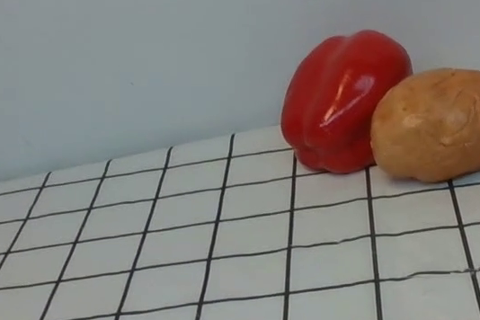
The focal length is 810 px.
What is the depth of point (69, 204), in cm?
56.0
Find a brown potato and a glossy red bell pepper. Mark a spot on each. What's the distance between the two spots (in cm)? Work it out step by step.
Brown potato: at (452, 122), depth: about 44.2 cm
Glossy red bell pepper: at (356, 66), depth: about 48.5 cm
Offset in the image plane: about 5.9 cm
Depth offset = 48.5 - 44.2 = 4.3 cm
Total distance = sqrt(offset in the image plane^2 + depth offset^2) = sqrt(5.9^2 + 4.3^2) = 7.3 cm
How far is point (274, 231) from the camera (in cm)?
47.2
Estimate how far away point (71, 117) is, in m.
0.600
